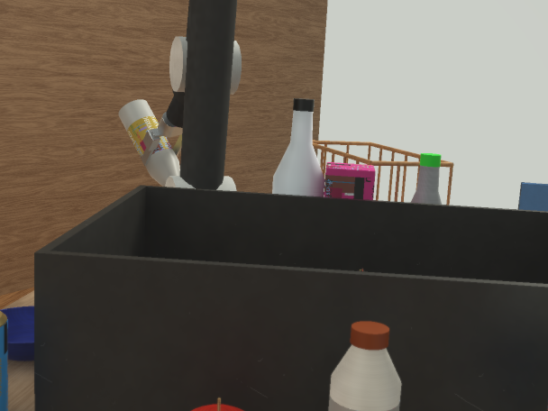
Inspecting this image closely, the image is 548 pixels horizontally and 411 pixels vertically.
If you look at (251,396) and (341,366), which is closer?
(341,366)

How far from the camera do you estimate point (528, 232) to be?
101.2cm

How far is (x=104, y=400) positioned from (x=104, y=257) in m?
0.132

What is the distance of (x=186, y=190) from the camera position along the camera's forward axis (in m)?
1.026

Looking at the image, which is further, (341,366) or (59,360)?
(59,360)

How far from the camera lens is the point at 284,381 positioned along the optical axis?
654mm

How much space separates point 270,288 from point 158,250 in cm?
43.4

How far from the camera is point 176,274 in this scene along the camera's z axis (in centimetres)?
64.2

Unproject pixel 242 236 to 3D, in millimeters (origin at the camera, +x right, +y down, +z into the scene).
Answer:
(-43, 43, 1034)

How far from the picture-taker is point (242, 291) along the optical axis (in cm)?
64.2

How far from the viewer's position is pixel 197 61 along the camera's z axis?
41.47 inches

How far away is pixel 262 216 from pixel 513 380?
466 mm

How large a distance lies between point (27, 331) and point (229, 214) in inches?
11.93

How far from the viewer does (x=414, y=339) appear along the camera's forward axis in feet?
2.104

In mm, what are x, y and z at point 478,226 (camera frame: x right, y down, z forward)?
(281, 29, 1014)

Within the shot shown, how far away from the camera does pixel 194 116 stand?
1.074 m
